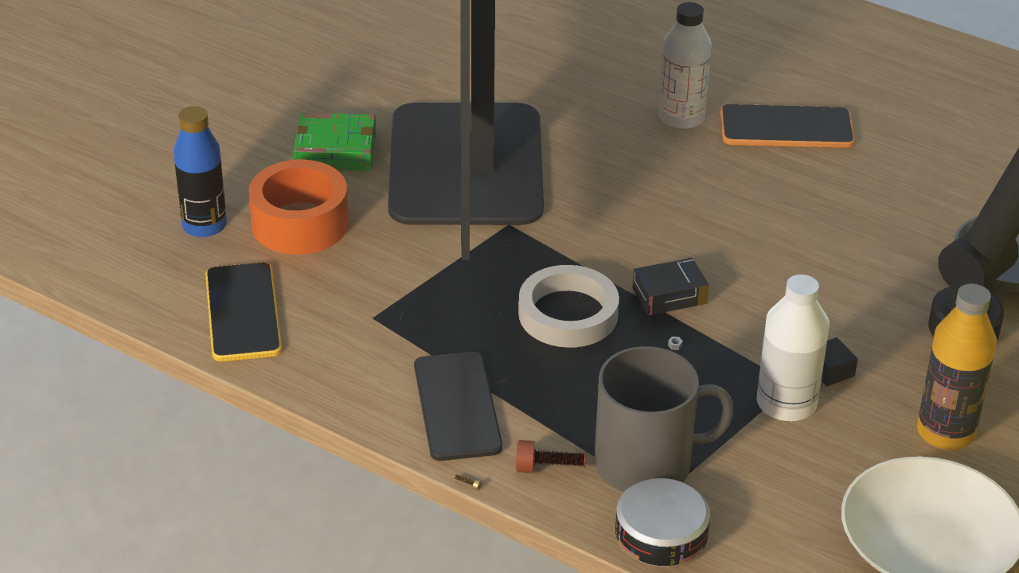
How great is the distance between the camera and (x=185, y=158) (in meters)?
2.167

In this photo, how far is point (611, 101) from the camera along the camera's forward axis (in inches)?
95.84

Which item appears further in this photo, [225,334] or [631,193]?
[631,193]

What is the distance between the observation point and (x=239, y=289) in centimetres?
215.2

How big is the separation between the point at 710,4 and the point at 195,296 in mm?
814

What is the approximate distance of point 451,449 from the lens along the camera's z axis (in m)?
1.976

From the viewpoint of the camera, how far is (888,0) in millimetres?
3971

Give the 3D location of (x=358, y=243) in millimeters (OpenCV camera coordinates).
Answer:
(-162, -46, 2225)

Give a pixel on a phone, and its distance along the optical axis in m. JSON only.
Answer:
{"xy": [457, 406], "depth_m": 2.021}

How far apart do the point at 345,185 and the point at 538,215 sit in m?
0.211

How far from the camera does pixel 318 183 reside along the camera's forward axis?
225.6cm

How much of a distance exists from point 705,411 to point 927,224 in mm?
400

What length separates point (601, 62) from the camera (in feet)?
8.190

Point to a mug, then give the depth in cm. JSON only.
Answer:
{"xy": [650, 434], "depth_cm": 189.2}

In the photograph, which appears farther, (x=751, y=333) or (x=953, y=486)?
(x=751, y=333)

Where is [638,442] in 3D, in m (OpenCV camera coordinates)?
(0.118, 0.143, 1.900)

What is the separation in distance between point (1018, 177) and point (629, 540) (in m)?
0.504

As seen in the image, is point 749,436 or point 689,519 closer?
point 689,519

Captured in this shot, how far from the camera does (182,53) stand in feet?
8.200
